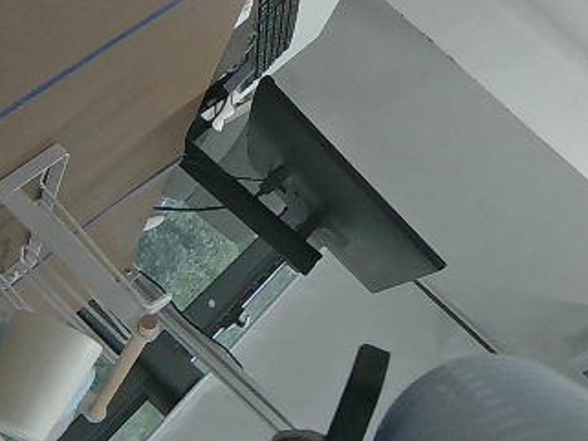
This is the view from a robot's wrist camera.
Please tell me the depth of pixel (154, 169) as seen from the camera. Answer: 1070 millimetres
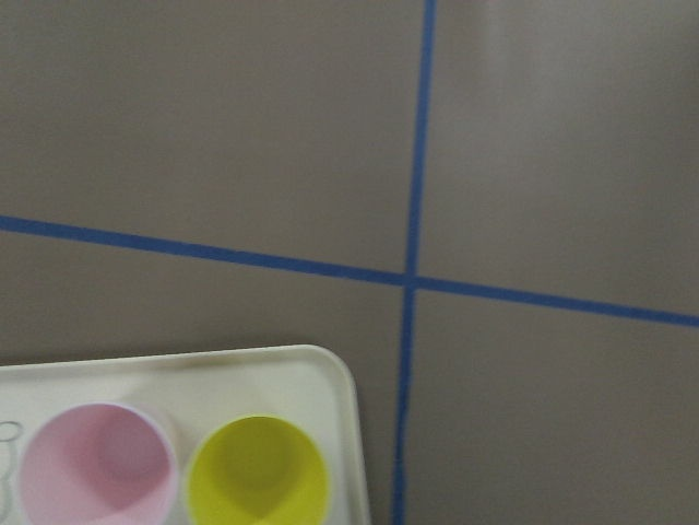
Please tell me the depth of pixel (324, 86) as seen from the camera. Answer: 391 millimetres
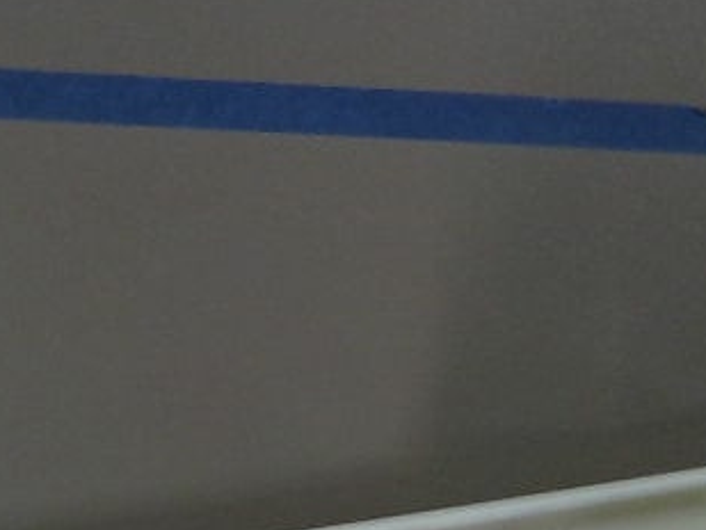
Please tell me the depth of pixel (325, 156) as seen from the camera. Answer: 218 millimetres
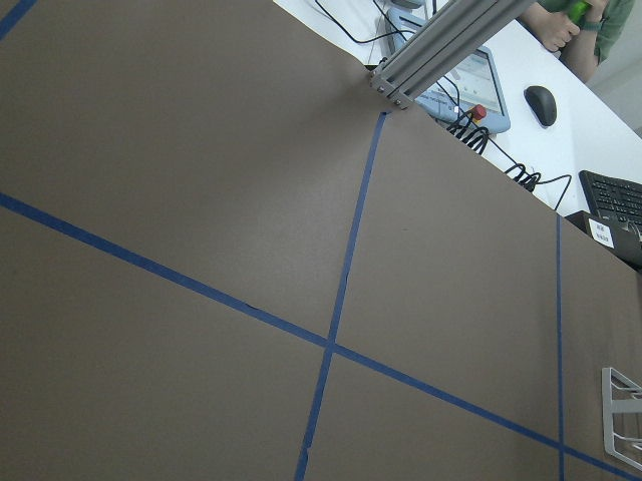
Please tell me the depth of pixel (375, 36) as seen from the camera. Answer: 880 millimetres
